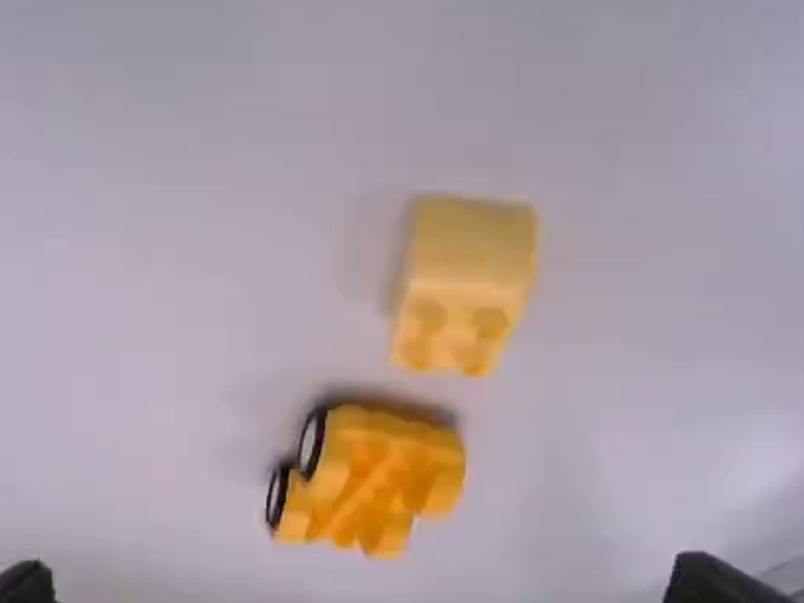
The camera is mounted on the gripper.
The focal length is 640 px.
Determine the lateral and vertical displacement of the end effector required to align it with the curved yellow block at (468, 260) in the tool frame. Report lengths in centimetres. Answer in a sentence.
Shift 2.7 centimeters to the right and 2.2 centimeters up.

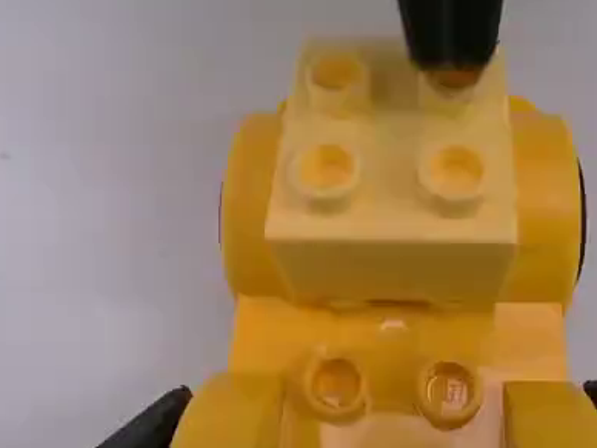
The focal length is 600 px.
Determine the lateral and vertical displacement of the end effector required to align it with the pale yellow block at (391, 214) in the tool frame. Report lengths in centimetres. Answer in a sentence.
Shift 0.0 centimeters to the left and 3.6 centimeters up.

